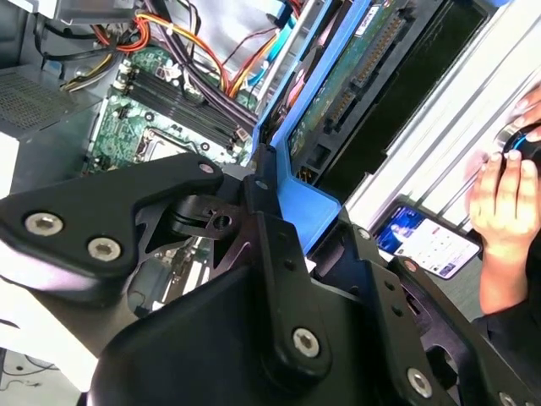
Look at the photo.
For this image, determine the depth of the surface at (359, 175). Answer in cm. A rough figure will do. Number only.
14
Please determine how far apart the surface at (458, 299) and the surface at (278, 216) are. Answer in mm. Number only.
1924
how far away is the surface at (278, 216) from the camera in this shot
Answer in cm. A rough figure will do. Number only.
10
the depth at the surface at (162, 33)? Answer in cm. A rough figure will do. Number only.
29
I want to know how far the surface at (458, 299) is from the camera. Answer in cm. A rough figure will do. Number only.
169
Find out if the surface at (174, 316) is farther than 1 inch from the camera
yes
